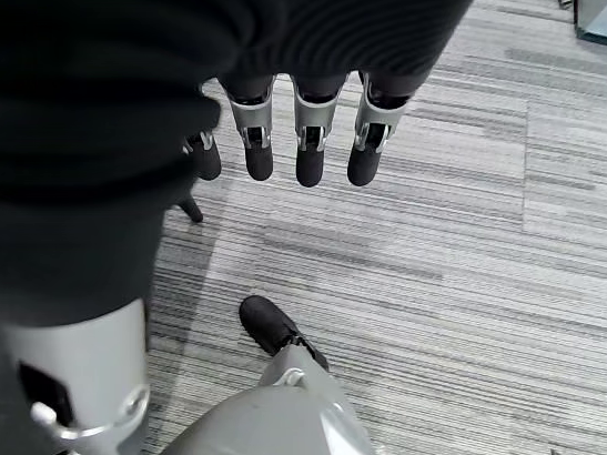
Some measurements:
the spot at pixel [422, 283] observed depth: 61 centimeters
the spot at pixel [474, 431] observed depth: 54 centimeters
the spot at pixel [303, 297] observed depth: 60 centimeters
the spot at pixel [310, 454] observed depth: 14 centimeters
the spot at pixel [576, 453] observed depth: 53 centimeters
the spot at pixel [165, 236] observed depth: 63 centimeters
